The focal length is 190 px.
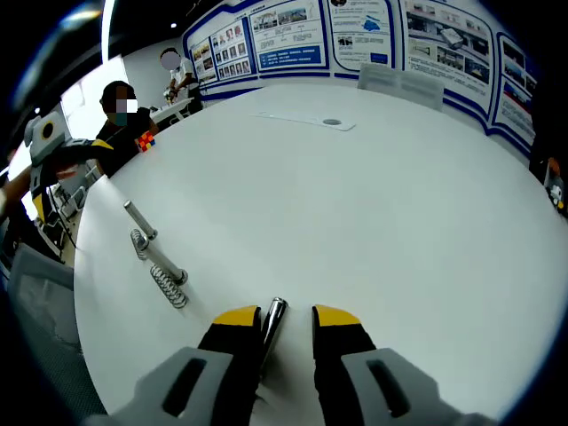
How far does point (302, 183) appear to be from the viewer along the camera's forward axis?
0.218 meters

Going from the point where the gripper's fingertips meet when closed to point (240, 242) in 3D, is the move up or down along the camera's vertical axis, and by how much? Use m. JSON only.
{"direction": "up", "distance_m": 0.041}

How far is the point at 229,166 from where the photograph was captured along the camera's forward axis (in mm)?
269

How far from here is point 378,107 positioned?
1.456 feet

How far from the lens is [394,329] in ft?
0.327

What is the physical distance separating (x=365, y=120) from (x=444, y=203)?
0.282 m

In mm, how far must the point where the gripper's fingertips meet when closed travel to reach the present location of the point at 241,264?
56

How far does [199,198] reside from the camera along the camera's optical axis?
0.225 meters

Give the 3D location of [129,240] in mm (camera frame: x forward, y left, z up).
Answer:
(192, 221, -28)

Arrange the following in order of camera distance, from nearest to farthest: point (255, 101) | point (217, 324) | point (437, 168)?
1. point (217, 324)
2. point (437, 168)
3. point (255, 101)

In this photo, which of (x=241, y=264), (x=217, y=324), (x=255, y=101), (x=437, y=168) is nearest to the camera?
(x=217, y=324)

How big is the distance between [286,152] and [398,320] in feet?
0.850

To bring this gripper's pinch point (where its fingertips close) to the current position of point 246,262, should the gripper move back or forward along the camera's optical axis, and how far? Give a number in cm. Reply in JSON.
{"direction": "forward", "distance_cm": 2.9}

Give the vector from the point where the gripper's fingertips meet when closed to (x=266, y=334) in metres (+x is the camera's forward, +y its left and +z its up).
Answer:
(-0.019, 0.018, -0.013)

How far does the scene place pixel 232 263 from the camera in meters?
0.155

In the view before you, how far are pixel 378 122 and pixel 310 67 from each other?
2.120 meters

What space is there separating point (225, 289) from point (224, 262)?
0.027 metres

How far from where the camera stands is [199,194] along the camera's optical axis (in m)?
0.231

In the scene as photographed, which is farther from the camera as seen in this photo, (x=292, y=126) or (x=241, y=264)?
(x=292, y=126)

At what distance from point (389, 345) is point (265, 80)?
306.9 cm

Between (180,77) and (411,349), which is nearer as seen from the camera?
(411,349)

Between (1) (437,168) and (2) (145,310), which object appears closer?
(2) (145,310)

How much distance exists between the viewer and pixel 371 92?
63.1 cm

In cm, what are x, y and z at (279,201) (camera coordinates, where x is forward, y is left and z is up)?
(20.1, 0.9, 2.0)

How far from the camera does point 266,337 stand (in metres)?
0.105

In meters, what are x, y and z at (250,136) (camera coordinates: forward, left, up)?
(0.343, 0.073, 0.167)

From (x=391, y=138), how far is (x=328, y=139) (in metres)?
0.125
